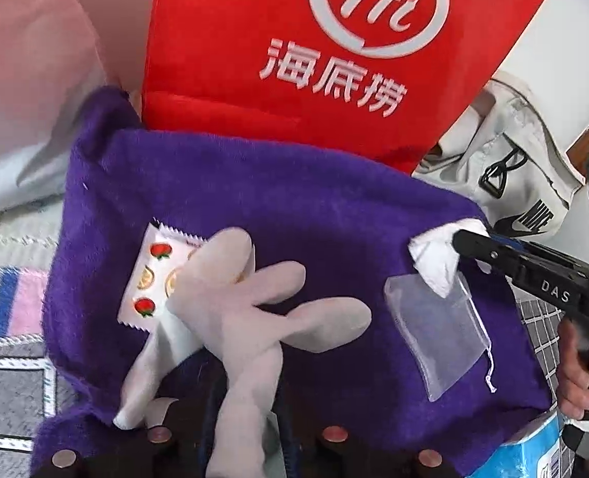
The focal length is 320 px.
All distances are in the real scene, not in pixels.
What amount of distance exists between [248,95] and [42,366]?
0.613ft

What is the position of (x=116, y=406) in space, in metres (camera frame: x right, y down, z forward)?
(-0.062, 0.058, 0.086)

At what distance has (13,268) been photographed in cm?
11.7

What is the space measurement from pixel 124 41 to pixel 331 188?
0.559 ft

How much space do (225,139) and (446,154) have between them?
0.21m

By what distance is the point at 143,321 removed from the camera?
0.12 meters

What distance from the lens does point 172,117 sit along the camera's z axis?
0.593 ft

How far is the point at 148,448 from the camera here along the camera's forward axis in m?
0.06

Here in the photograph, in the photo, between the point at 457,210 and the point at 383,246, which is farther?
the point at 457,210

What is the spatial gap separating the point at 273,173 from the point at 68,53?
14.3 cm

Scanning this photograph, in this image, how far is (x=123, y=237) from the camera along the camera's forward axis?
0.426 feet

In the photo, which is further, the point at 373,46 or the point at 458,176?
the point at 458,176

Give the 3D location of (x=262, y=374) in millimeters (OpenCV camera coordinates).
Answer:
(-10, 45, 98)

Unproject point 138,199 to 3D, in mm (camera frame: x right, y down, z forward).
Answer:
(-80, -23, 149)

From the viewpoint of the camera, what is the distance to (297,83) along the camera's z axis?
0.579 feet

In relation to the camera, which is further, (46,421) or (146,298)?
(146,298)

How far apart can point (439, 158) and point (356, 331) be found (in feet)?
0.73

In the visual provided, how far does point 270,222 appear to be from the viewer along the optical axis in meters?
0.20

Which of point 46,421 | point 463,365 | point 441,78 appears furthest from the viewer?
point 463,365

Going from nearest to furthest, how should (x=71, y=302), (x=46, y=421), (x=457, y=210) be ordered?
(x=46, y=421), (x=71, y=302), (x=457, y=210)

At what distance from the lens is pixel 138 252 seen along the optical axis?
0.453 ft

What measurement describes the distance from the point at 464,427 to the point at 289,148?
22.7 centimetres

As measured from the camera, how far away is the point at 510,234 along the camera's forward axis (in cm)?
32.4
